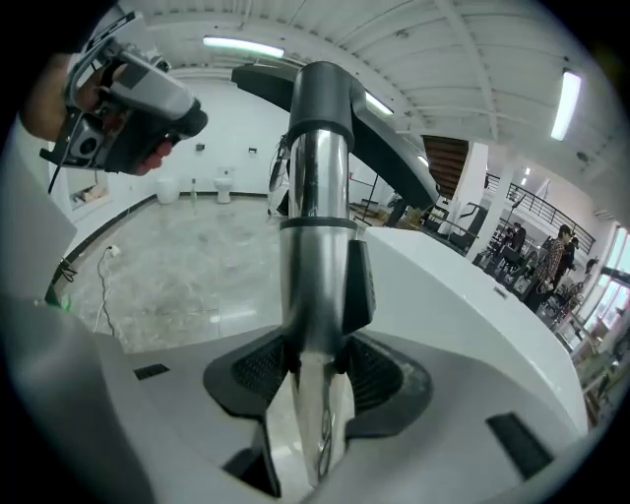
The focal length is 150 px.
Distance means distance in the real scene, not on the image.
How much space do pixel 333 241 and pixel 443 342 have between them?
0.626 metres

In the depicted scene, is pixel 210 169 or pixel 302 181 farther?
pixel 210 169

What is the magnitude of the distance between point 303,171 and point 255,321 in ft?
2.925

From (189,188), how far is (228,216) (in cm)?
179.0

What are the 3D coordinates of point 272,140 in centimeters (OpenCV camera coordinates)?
(-107.6, -257.9, 281.2)

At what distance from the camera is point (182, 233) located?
131.5 cm

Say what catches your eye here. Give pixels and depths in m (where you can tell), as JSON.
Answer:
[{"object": "chrome wand", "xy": [315, 286], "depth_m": 0.067}, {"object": "nozzle", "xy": [325, 98]}]

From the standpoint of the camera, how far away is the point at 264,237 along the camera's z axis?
1.659 meters

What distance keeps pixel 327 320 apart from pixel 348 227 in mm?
46

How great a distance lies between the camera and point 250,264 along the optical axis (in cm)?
118.9

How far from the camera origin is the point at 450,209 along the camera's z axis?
8.595ft

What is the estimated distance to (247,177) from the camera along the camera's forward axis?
3.041 metres

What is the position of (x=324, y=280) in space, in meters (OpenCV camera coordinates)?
(0.002, 0.012, 0.067)

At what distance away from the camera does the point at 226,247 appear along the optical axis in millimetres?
1316

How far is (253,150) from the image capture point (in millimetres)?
2760

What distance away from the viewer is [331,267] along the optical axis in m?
0.066

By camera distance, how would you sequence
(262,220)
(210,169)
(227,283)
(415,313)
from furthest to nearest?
(210,169) → (262,220) → (227,283) → (415,313)

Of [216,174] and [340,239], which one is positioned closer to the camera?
[340,239]
